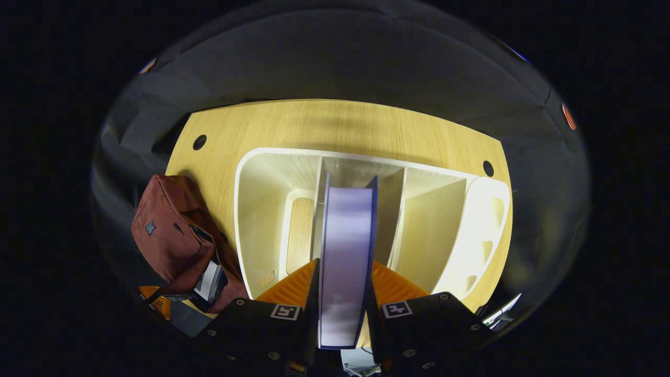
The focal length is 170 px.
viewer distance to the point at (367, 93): 29.0 centimetres
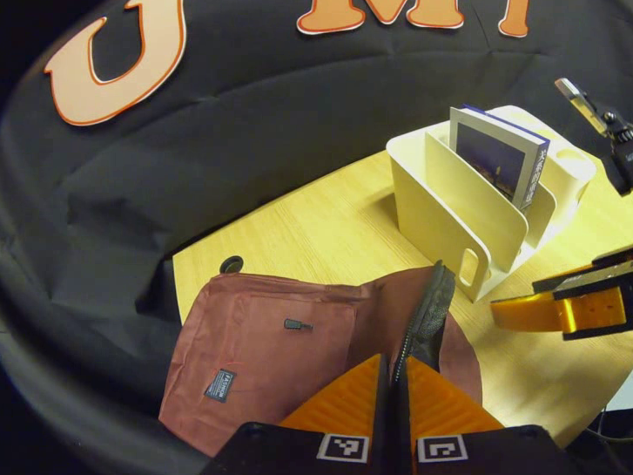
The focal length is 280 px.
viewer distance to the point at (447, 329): 31.0 centimetres
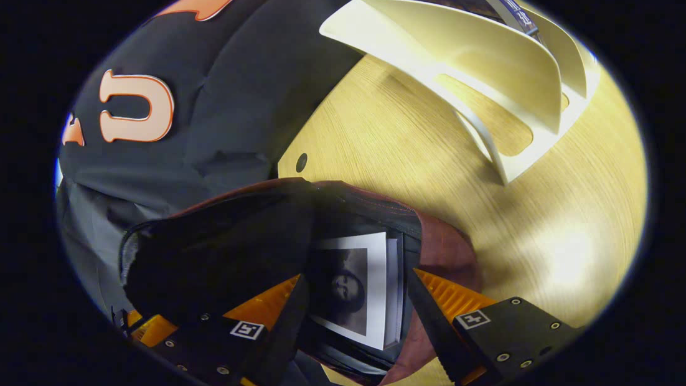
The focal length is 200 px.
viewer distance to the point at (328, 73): 41.0 centimetres
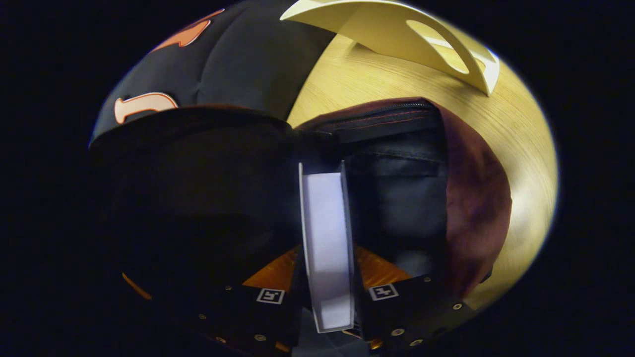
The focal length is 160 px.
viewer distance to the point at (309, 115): 36.9 centimetres
